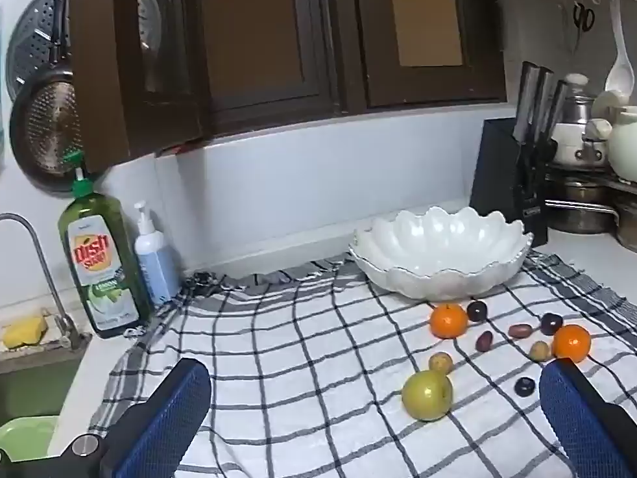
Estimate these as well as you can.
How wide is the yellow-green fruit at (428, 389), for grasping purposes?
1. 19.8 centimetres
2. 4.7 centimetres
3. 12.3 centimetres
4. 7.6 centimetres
2

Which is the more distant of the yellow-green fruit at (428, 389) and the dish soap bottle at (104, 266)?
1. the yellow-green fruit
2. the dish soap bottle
2

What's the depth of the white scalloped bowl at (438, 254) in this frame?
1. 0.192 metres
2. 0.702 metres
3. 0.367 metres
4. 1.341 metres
2

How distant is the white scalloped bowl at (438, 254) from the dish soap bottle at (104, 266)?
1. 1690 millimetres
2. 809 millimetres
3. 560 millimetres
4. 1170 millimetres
3

